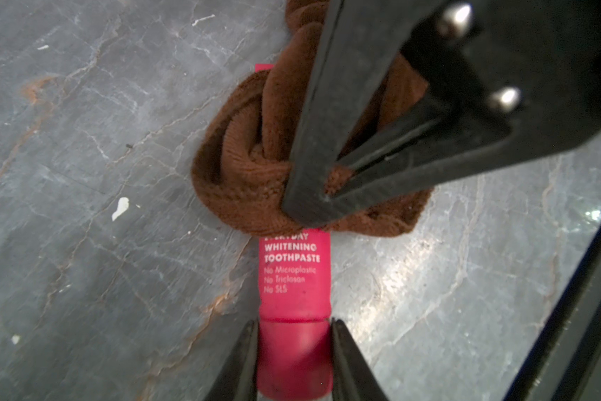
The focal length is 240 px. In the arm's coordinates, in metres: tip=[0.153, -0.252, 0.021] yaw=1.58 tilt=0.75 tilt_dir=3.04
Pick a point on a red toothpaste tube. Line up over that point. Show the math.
Red toothpaste tube: at (294, 374)
Going straight down, the gripper lands at: (290, 321)
Error right in the picture ≈ -0.001 m
Error up in the picture ≈ -0.009 m
Picture right, in the arm's axes = (cos(yaw), sin(yaw)) = (cos(1.58), sin(1.58)) = (-0.009, 1.000)
Picture up, in the arm's axes = (-sin(yaw), cos(yaw)) = (-1.000, -0.009)
Move = error right × picture right + error up × picture up = -0.001 × (-0.009, 1.000) + (-0.009) × (-1.000, -0.009) = (0.009, -0.001) m
Target = tip + move = (0.153, -0.252) + (0.009, -0.001) = (0.162, -0.253) m
Distance to move = √(0.009² + (-0.001)²) = 0.009 m
Lined up to begin with (within 0.02 m)? 0.009 < 0.02, so yes
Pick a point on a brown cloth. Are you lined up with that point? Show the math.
Brown cloth: at (240, 164)
Going straight down, the gripper lands at: (290, 321)
Error right in the picture ≈ -0.020 m
Error up in the picture ≈ 0.056 m
Picture right, in the arm's axes = (cos(yaw), sin(yaw)) = (cos(1.58), sin(1.58)) = (-0.009, 1.000)
Picture up, in the arm's axes = (-sin(yaw), cos(yaw)) = (-1.000, -0.009)
Move = error right × picture right + error up × picture up = -0.020 × (-0.009, 1.000) + 0.056 × (-1.000, -0.009) = (-0.056, -0.021) m
Target = tip + move = (0.153, -0.252) + (-0.056, -0.021) = (0.097, -0.273) m
Distance to move = √((-0.056)² + (-0.021)²) = 0.060 m
Lined up (within 0.02 m)? 0.060 ≥ 0.02, so no
